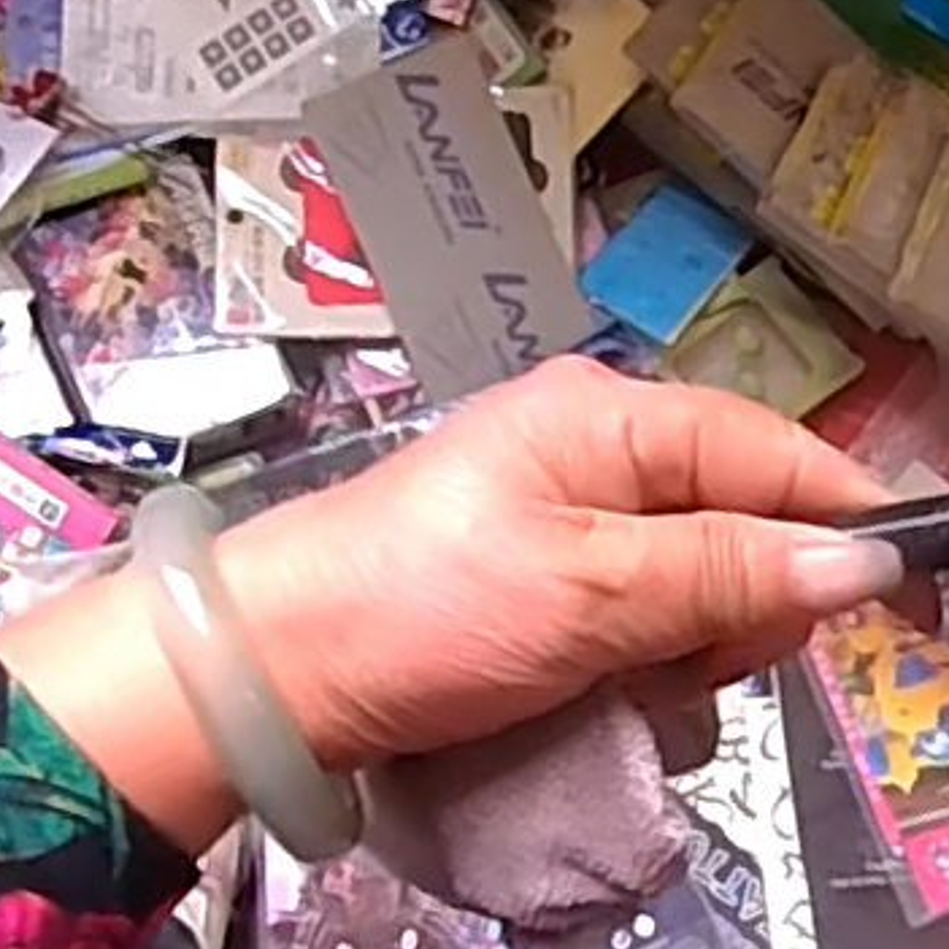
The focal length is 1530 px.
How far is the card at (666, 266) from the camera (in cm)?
78.4
